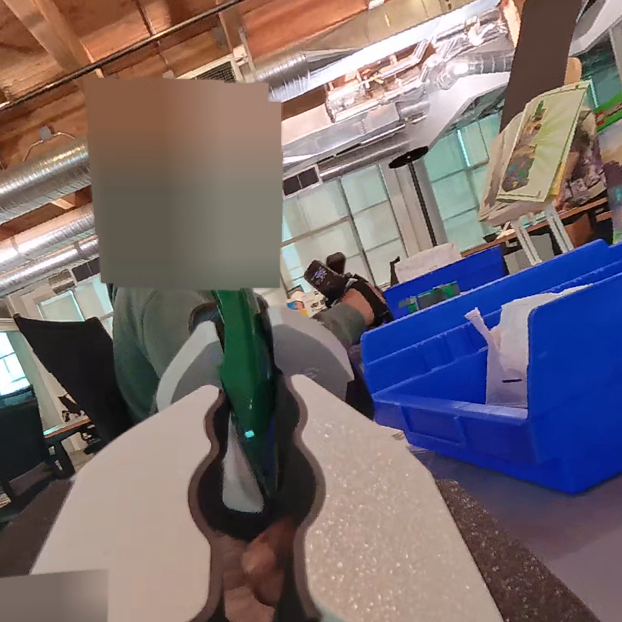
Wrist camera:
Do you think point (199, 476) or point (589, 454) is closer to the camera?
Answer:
point (199, 476)
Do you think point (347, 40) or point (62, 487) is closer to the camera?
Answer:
point (62, 487)
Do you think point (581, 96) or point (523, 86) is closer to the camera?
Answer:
point (581, 96)
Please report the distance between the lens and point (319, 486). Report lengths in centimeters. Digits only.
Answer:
8.8
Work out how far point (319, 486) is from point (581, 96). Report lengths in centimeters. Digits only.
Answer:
110.6
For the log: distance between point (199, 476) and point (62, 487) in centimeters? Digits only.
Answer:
2.3
